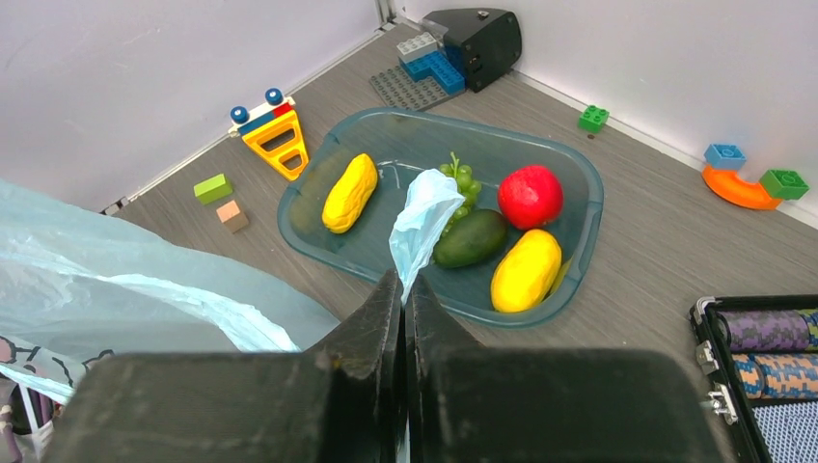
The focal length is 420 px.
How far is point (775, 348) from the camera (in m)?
0.397
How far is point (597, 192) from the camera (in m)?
0.461
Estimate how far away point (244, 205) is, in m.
0.645
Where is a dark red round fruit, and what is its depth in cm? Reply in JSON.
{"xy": [530, 193], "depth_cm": 48.9}
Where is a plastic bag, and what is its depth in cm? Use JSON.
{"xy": [109, 293], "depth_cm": 21.5}
